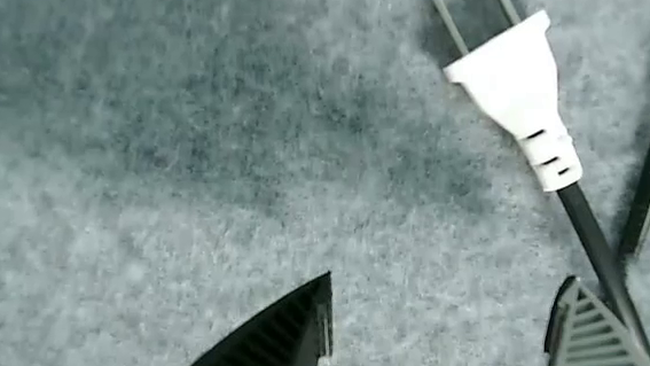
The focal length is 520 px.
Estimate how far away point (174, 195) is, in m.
0.136
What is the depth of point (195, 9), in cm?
12.1
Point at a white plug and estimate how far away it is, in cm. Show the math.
Pixel: (509, 76)
Edge pixels: (493, 39), (578, 179)
Span in pixels = √((578 − 493)² + (179 − 39)²) = 164 px
Physical span ≈ 3.8 cm
Depth = focal length × physical span / span in pixels = 520 × 3.8 / 164 = 12.0 cm
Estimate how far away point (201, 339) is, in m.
0.152
